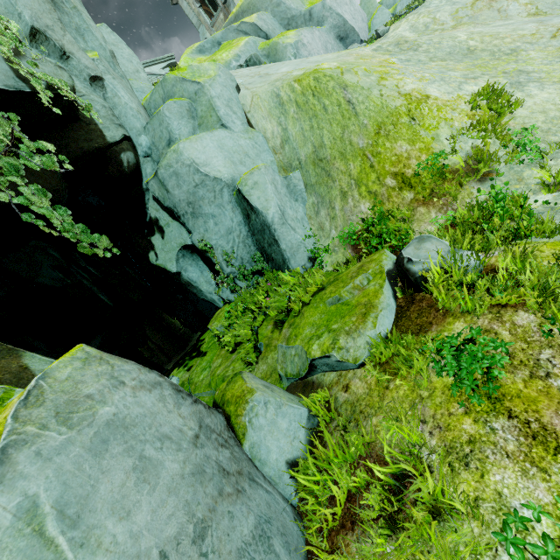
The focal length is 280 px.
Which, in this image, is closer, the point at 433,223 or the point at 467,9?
the point at 433,223

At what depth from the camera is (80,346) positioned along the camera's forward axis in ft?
6.47

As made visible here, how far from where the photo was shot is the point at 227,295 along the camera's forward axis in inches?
353

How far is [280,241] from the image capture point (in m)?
7.18

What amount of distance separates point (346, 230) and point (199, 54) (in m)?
18.4

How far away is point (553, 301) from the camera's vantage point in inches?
103

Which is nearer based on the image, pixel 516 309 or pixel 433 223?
pixel 516 309

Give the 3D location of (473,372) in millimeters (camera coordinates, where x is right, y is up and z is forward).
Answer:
(1720, -819, 2484)

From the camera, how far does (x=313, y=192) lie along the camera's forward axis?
7.54 metres

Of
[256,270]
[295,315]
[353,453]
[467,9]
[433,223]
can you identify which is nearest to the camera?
[353,453]

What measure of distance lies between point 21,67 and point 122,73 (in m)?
4.31

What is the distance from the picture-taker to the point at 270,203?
22.4 feet

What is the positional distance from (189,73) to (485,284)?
886cm

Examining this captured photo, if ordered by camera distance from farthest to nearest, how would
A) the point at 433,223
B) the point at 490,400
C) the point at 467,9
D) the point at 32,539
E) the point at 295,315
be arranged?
the point at 467,9 → the point at 433,223 → the point at 295,315 → the point at 490,400 → the point at 32,539

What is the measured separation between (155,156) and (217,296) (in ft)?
14.8

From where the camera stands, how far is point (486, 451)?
2.10 metres

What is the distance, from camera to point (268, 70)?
9.51 metres

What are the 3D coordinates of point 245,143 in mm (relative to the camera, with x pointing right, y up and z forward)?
(-945, 3744, 7656)

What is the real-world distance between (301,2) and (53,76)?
64.0 ft

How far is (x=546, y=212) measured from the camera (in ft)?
14.7

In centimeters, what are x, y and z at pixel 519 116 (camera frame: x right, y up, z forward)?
(483, 330, 566)

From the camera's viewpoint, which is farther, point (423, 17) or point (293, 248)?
point (423, 17)

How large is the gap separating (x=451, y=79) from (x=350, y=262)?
4880 mm
